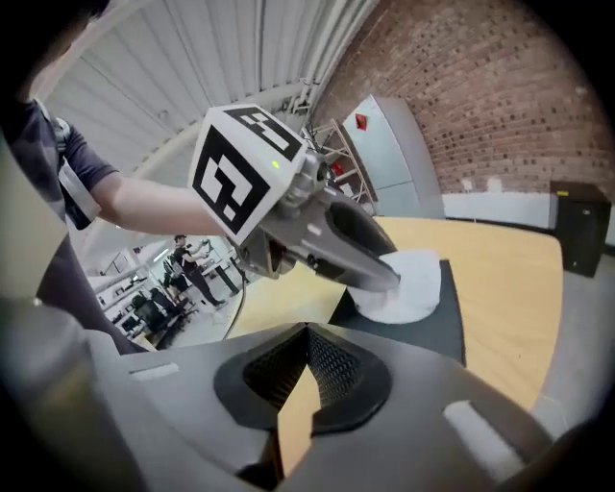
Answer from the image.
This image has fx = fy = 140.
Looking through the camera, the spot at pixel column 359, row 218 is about 15.0 cm away.
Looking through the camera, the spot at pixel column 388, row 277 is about 12.4 cm away.
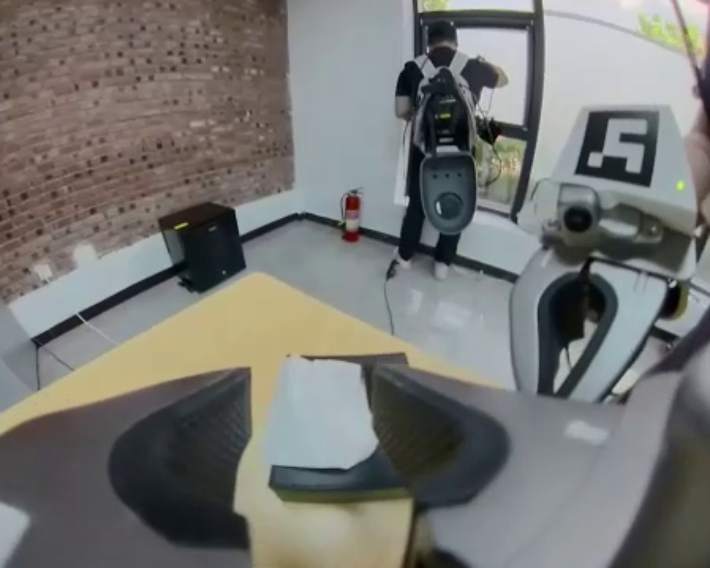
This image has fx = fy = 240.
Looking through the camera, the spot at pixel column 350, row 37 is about 125.4 cm away.
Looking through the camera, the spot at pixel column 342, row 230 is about 224.1 cm away.
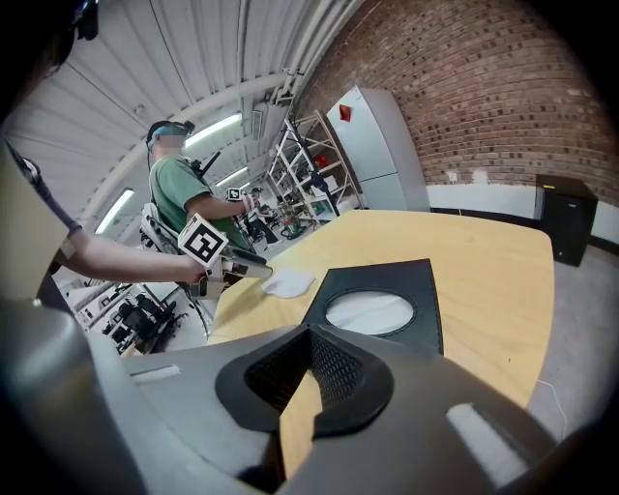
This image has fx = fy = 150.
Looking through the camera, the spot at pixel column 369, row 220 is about 41.5 cm away.
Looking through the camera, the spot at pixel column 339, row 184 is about 260.2 cm away.
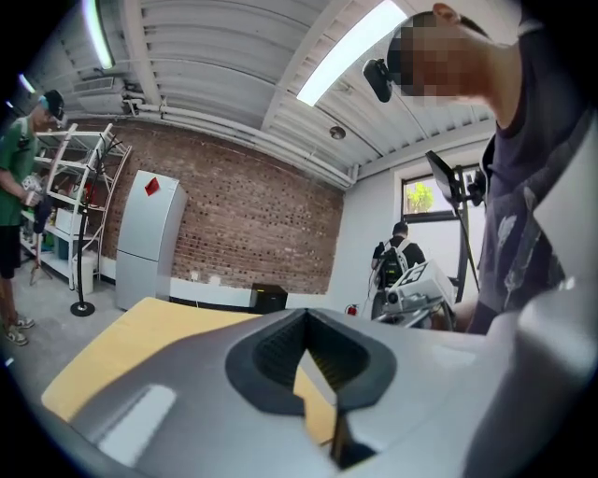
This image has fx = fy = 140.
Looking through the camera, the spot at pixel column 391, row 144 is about 164.9 cm away.
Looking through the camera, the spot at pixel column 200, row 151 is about 159.0 cm away.
